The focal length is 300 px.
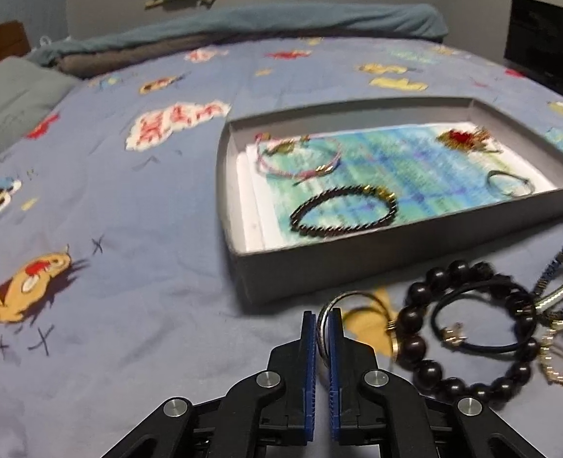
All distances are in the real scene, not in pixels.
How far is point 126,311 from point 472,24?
2416mm

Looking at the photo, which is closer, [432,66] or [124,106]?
[124,106]

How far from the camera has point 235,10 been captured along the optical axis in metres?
0.95

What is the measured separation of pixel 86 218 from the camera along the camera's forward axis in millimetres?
238

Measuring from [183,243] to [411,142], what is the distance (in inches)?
8.99

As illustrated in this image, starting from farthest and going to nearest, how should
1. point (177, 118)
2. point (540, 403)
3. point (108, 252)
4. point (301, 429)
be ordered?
point (177, 118) → point (108, 252) → point (540, 403) → point (301, 429)

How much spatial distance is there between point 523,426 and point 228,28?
126.8 centimetres

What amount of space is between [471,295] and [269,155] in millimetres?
208

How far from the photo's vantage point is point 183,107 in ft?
1.40

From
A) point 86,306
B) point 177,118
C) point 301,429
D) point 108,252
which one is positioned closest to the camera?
point 301,429

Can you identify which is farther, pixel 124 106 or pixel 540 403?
pixel 124 106

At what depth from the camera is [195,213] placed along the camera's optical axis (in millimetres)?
220

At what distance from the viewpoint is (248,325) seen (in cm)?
14.6

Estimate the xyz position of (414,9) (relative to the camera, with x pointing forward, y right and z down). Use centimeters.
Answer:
(96.7, 53.3, -98.2)

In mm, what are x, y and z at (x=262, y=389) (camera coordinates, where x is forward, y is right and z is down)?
(73, -6, 43)

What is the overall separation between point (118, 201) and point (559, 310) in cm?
35.2

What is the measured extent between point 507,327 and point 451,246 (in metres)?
0.06

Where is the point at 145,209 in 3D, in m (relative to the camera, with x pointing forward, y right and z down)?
(0.232, -0.113, -0.017)

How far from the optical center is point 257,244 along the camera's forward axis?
0.609ft

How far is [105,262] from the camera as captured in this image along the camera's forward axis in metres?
0.19

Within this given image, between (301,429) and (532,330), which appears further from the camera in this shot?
(532,330)

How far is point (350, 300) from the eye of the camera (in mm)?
149

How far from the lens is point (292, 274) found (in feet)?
0.47
